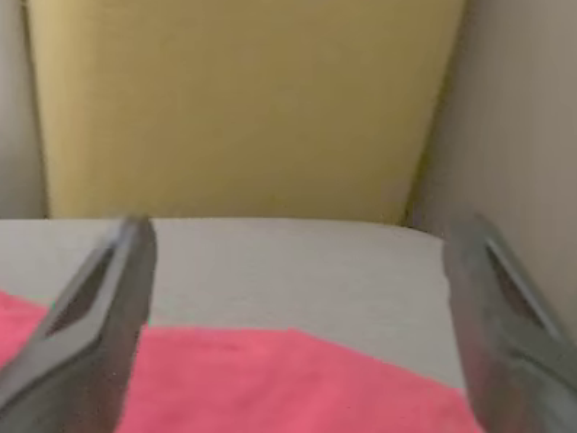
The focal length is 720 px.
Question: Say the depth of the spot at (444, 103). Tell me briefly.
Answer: The z-distance from the camera to the spot at (444, 103) is 61.3 cm.

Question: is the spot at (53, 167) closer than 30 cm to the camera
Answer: no

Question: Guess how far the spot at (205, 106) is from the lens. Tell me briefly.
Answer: The spot at (205, 106) has a depth from the camera of 51.5 cm.

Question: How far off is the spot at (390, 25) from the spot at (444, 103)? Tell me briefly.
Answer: The real-world distance between the spot at (444, 103) and the spot at (390, 25) is approximately 11.5 cm.

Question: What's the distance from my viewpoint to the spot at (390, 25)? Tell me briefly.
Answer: The camera sees the spot at (390, 25) at a depth of 52.4 cm.

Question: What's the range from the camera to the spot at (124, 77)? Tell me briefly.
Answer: The spot at (124, 77) has a depth from the camera of 49.6 cm.

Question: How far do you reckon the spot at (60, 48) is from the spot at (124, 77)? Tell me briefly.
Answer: As the crow flies, the spot at (60, 48) to the spot at (124, 77) is 6.7 cm.

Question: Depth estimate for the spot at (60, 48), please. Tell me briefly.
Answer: The depth of the spot at (60, 48) is 52.4 cm.

